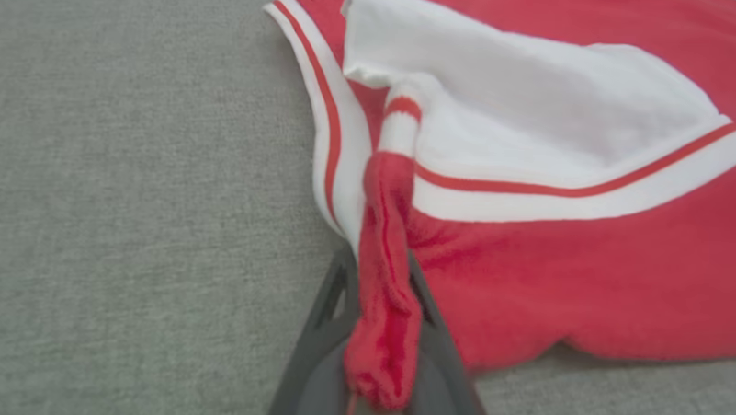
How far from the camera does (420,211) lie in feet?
0.391

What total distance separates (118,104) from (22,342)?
88 mm

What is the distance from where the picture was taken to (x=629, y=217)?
135 millimetres

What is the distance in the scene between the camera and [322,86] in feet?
0.531

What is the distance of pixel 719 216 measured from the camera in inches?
5.53

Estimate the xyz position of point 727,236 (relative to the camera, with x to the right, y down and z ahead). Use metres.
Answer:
(0.116, 0.009, 0.138)

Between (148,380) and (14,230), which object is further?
(14,230)

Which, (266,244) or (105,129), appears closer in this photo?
(266,244)

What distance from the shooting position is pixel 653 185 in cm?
14.3

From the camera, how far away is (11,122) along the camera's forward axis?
0.496 feet

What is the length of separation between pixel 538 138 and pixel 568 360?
7.4 centimetres

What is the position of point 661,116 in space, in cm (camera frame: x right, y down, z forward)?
(10.2, -3.2, 15.2)

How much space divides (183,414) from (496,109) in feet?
0.418

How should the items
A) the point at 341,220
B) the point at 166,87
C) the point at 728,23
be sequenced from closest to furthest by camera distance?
the point at 341,220 → the point at 166,87 → the point at 728,23

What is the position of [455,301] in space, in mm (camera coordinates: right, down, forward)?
(22, 24, 112)

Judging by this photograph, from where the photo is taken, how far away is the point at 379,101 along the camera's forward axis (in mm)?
155

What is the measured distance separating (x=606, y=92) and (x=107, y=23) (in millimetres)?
202

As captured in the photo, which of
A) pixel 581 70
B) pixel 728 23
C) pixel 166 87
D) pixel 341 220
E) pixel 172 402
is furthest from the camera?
pixel 728 23

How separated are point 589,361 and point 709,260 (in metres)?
0.055

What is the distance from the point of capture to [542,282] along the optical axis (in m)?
0.122

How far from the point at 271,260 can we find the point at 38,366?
0.191 ft

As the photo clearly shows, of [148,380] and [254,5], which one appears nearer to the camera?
[148,380]

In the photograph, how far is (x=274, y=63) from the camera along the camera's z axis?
185 millimetres
